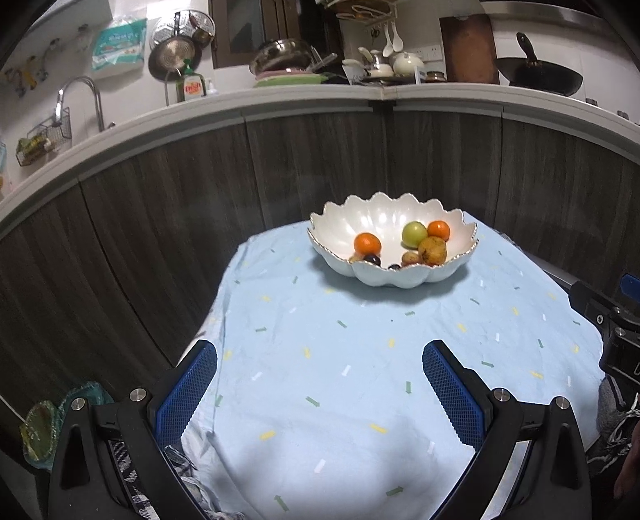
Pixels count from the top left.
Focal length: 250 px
Q: please estimate depth for pixel (456, 297)
Give it in cm. Format: JSON
A: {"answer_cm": 31.5}
Q: From this vantage point, how far off is pixel (339, 447) in cm? Format: JSON
A: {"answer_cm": 16.8}
Q: Say the depth of pixel (505, 354). Give it in cm. Format: JSON
A: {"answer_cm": 21.6}
Q: Along the viewing direction, how far away is pixel (395, 422) in cm? Format: JSON
A: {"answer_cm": 18.3}
Q: What's the depth of pixel (378, 471) in this frame in cm? Format: JSON
A: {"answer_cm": 14.3}
Q: farther from camera: pixel (139, 352) or pixel (434, 450)? Format: JSON
A: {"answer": "pixel (139, 352)"}
Q: how far pixel (434, 450) from pixel (139, 352)
Give it in cm. Format: JSON
A: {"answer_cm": 70.4}
